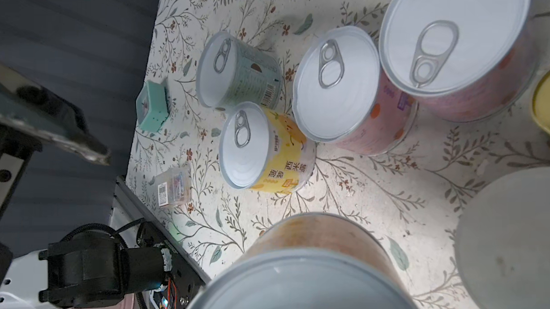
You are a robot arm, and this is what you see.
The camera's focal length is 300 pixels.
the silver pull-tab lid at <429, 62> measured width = 20 mm
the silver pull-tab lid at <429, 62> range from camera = 166 mm
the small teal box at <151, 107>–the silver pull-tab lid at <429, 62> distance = 471 mm
